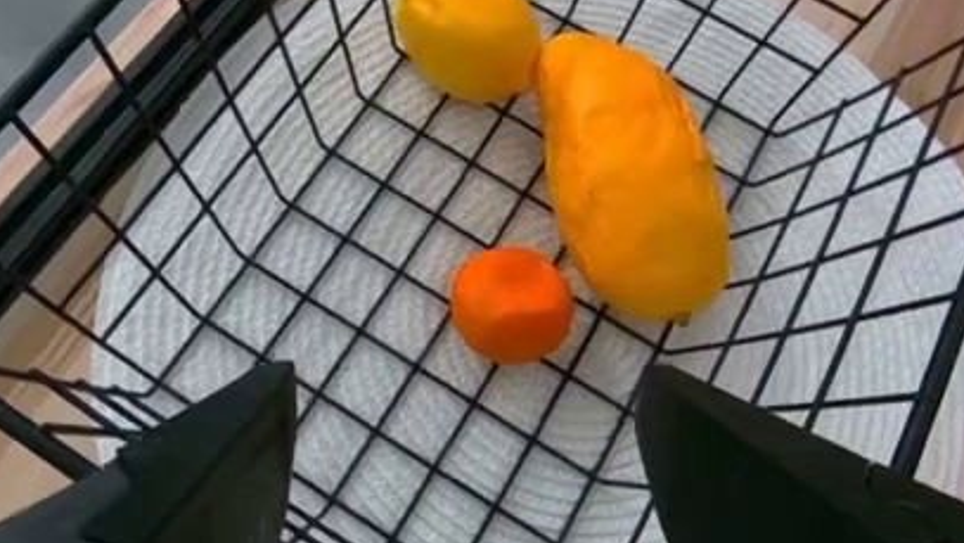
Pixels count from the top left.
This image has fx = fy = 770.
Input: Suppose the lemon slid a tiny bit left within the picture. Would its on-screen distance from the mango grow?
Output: yes
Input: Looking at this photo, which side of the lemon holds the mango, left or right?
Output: right
